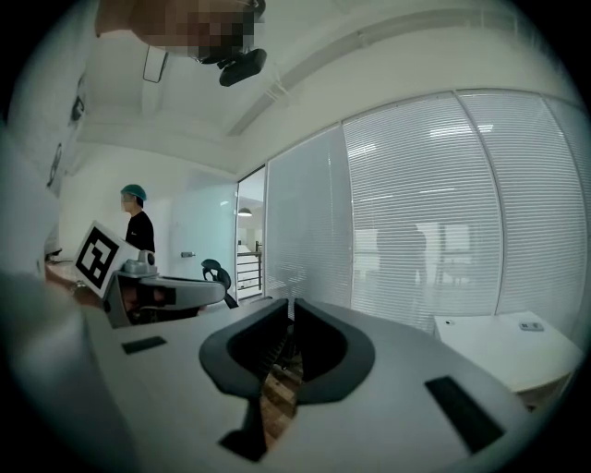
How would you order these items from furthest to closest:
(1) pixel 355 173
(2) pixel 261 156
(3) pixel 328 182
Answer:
(2) pixel 261 156, (3) pixel 328 182, (1) pixel 355 173

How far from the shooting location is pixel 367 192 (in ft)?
3.295

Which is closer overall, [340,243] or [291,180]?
[340,243]

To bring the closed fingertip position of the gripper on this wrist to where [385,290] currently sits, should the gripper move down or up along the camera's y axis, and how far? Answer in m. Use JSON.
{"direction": "down", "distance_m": 0.373}

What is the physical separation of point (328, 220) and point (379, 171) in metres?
0.580

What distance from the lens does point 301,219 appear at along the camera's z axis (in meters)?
1.390

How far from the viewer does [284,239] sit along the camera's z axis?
1.514 metres

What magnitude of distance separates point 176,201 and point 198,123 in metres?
1.453

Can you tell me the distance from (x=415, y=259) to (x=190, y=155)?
2.950 meters

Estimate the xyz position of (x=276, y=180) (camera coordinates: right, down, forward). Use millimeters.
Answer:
(-261, -633, 1686)

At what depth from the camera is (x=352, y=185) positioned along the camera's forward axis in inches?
42.70

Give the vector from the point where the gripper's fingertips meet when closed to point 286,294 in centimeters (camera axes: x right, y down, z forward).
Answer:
(-10.8, 63.7, 132.6)

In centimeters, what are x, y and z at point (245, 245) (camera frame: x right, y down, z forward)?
(-95.7, 26.6, 245.8)

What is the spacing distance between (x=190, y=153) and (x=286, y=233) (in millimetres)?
1992

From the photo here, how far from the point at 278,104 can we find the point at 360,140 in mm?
1748

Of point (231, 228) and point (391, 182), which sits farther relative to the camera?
point (231, 228)

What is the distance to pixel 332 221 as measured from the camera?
3.864 ft

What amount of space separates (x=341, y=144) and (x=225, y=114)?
2.262 metres

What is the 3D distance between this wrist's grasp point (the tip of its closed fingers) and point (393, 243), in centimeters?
100.9

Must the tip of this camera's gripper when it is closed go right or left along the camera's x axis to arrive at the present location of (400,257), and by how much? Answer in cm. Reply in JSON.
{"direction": "right", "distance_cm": 70.9}

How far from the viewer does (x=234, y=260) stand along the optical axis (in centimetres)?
225.8

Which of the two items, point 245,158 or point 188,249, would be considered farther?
point 245,158

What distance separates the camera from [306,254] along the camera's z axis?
1.322 meters

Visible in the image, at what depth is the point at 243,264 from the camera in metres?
2.391

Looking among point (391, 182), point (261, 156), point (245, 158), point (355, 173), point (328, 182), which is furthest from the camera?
point (245, 158)

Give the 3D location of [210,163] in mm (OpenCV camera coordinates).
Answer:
(-1451, -1129, 1963)

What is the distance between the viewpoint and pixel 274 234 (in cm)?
162.1
